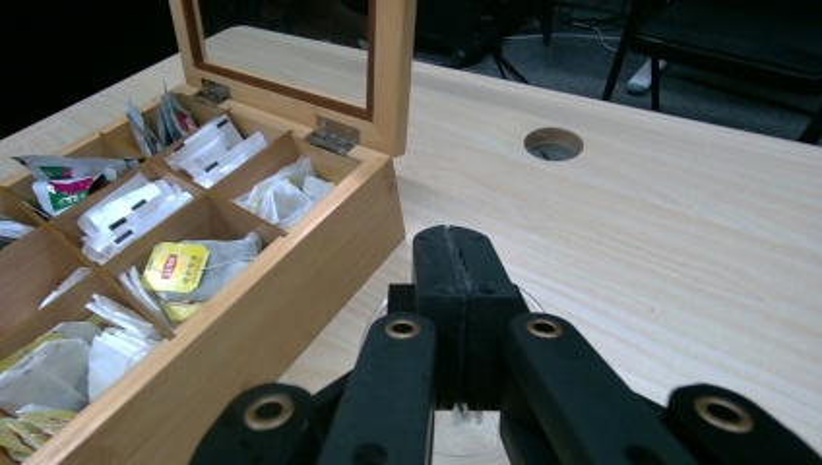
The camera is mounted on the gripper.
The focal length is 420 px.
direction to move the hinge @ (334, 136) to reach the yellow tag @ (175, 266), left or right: left
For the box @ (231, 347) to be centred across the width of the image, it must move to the right.
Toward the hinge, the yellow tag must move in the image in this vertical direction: up.
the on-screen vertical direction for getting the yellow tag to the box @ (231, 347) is down
